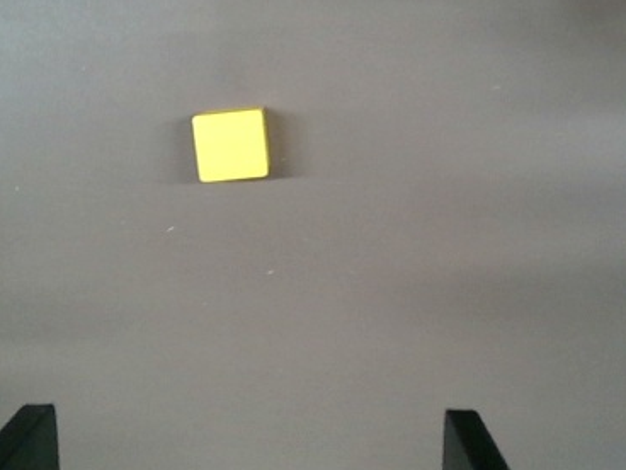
Prompt: Give me the range from the camera to the spot at [552, 283]. I need it in cm. Tell me briefly.
Response: Somewhere near 55.4cm.

Prompt: Give me the range from the camera to the spot at [541, 247]. I need it in cm. Tell me briefly.
Response: Somewhere near 54.6cm.

Prompt: Give me the range from the camera to the spot at [500, 365]. I need it in cm. Tell me briefly.
Response: Somewhere near 57.2cm.

Prompt: Give me the range from the camera to the spot at [80, 435]. I need it in cm. Tell me briefly.
Response: Somewhere near 59.1cm.

Prompt: Give me the range from the camera to the spot at [290, 50]. I need it in cm. Tell me briefly.
Response: Somewhere near 50.9cm.

